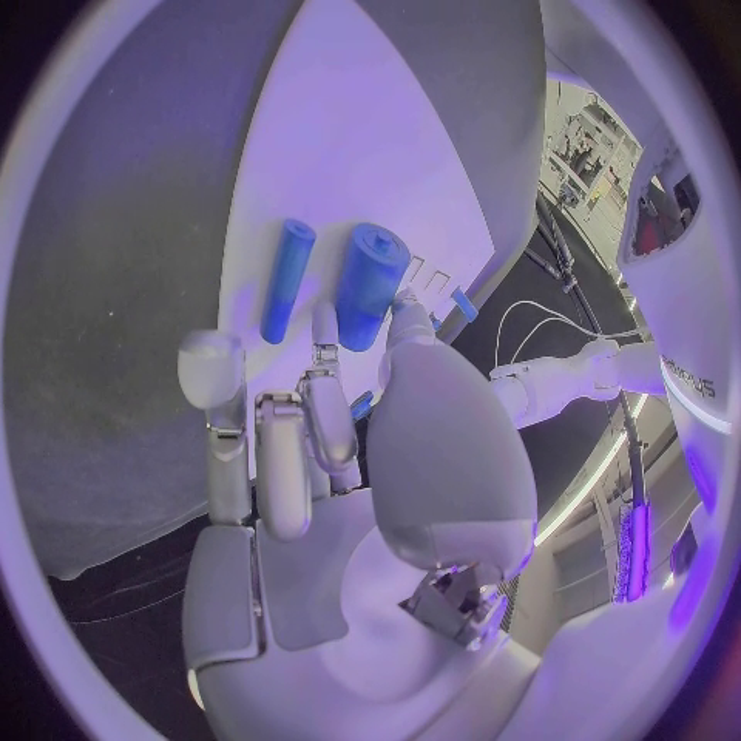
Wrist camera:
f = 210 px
Prompt: How much length does the thin blue rod have (m)?
Response: ~0.049 metres

Prompt: What's the z-distance of the thick blue cylinder from the camera (m)?
Response: ~0.101 metres

Prompt: Range to the thin blue rod (m)?
Response: ~0.081 metres

